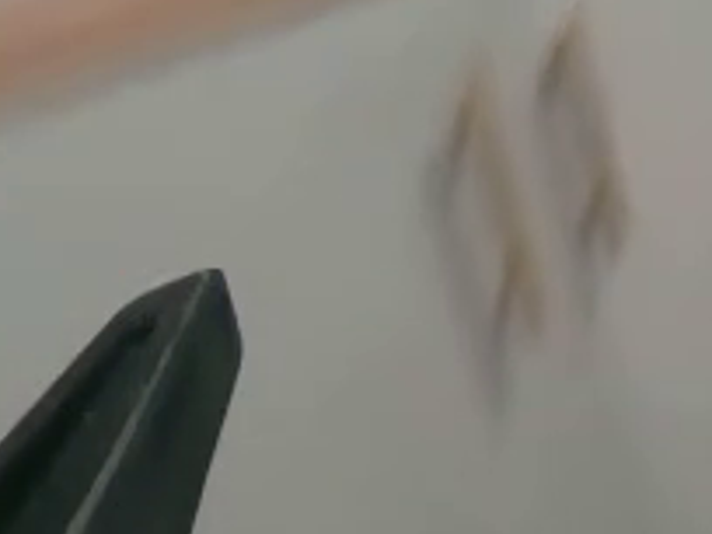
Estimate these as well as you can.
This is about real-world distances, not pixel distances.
Q: What's the as-the-crow-flies distance from point (x=336, y=5) to point (x=511, y=249)?
A: Approximately 18.5cm.
Q: Estimate the distance from the camera to point (x=511, y=319).
A: Approximately 72.9cm.
Q: Which of point (x=350, y=165) and point (x=682, y=385) is at the front, depth-wise?
A: Point (x=350, y=165).
Q: Give me the depth of point (x=336, y=5).
A: Approximately 63.4cm.
Q: When you look at this photo, can you tell me which of the two, point (x=696, y=434) or point (x=441, y=106), is positioned farther away from the camera that took it?
A: Point (x=696, y=434).
